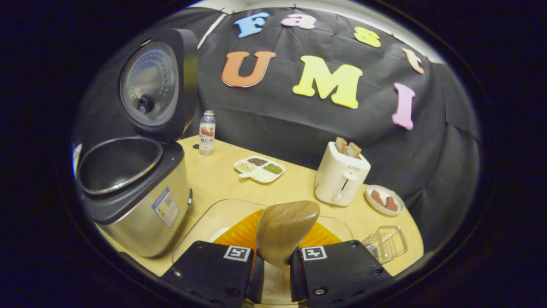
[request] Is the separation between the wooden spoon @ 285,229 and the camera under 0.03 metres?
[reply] No.
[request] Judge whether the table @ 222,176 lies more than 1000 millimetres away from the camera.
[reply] No.
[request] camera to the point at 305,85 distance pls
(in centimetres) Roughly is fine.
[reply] About 63 centimetres.
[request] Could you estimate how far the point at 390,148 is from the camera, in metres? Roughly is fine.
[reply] I'd estimate 0.57 metres.
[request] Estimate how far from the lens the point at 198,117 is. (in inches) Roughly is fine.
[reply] About 30 inches.
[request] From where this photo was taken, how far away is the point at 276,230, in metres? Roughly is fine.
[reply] It's 0.06 metres away.
